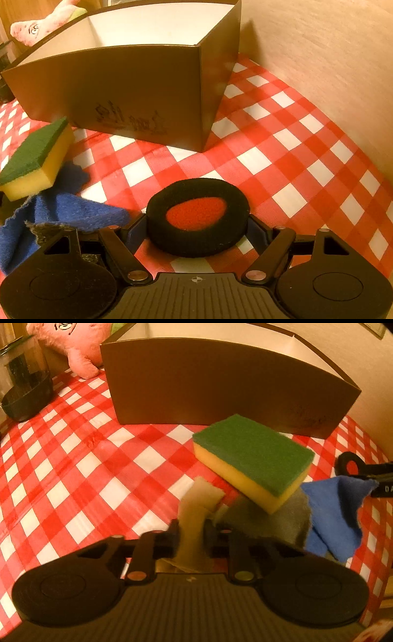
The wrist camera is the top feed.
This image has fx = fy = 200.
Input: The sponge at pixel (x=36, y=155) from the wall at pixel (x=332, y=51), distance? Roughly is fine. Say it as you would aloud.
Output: Fourteen inches.
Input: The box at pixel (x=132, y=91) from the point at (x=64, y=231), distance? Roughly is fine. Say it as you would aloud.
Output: Five inches.
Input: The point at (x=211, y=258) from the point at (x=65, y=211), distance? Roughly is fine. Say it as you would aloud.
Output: Six inches.
